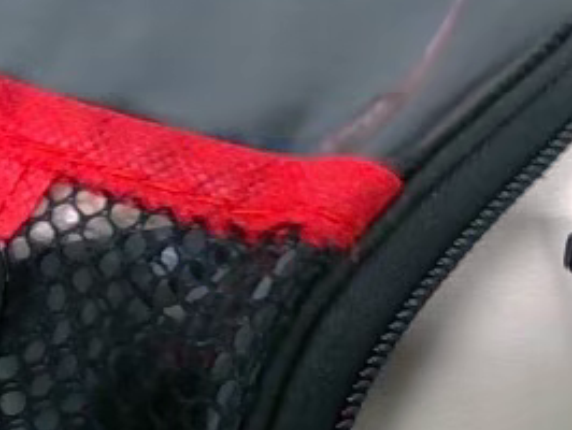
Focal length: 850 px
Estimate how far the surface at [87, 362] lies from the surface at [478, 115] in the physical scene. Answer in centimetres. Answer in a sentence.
In the real scene, the surface at [478, 115] and the surface at [87, 362] are separated by 5.3 centimetres, point to point.

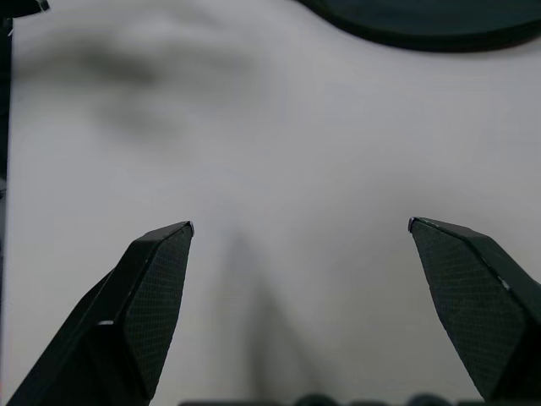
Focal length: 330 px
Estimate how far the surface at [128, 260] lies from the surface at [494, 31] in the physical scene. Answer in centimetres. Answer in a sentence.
In the real scene, the surface at [494, 31] and the surface at [128, 260] are separated by 25.6 centimetres, point to point.

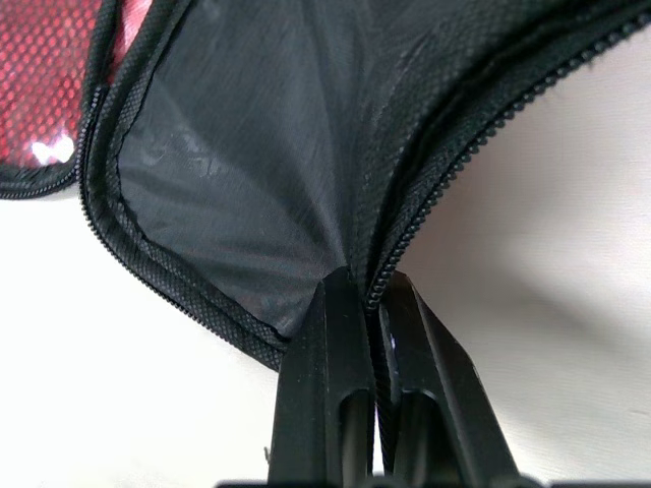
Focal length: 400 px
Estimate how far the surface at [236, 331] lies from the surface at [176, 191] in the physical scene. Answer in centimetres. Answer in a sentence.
In the real scene, the surface at [176, 191] and the surface at [236, 331] are separated by 4.6 centimetres, point to point.

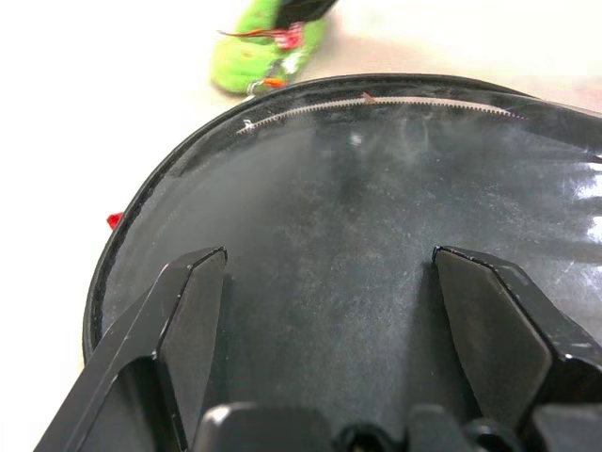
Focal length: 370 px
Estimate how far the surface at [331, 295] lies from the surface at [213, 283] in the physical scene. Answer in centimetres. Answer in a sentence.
In the real scene, the surface at [213, 283] and the surface at [331, 295] are separated by 3.4 centimetres, point to point.

